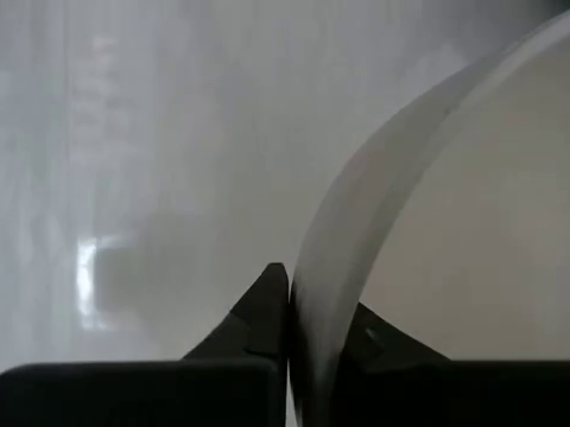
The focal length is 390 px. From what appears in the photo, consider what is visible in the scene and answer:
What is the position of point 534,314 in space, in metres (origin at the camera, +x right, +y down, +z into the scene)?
(0.088, 0.036, 0.142)

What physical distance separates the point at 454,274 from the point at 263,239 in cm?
12.1

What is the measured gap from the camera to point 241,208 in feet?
0.75

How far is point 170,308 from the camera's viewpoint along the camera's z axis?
0.21 m

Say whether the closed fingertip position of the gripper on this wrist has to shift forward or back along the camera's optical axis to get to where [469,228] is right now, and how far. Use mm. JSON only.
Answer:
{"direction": "forward", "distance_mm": 22}

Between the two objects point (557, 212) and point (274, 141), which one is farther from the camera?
point (274, 141)

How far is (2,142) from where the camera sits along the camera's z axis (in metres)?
0.19

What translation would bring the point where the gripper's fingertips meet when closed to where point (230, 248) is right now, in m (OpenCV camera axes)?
(-0.034, 0.001, 0.116)

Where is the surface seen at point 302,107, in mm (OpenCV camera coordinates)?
(10, -68, 247)

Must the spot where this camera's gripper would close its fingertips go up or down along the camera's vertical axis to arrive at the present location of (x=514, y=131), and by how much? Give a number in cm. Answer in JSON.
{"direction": "up", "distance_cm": 4.5}

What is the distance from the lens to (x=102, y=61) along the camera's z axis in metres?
0.21

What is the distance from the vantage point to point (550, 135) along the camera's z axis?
0.414 ft

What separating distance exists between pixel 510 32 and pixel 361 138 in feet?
0.51

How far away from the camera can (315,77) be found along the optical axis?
25.2 centimetres

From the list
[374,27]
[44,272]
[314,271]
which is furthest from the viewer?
[374,27]

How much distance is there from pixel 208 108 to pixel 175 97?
0.02m

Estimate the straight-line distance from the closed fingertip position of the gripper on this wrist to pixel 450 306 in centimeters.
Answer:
6.2

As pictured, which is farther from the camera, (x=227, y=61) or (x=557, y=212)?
(x=227, y=61)

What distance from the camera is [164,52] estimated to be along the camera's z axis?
0.22 m

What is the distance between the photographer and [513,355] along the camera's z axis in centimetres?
14.2

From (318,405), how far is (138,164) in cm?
17.9

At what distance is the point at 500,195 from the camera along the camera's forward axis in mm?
131

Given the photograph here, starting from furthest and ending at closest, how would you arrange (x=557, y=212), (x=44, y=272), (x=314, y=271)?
(x=44, y=272) > (x=557, y=212) > (x=314, y=271)

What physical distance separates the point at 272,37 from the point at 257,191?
0.328 ft

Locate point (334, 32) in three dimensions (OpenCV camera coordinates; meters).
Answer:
(0.032, -0.120, 0.259)

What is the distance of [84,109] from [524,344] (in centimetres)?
23.3

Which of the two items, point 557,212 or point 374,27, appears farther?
point 374,27
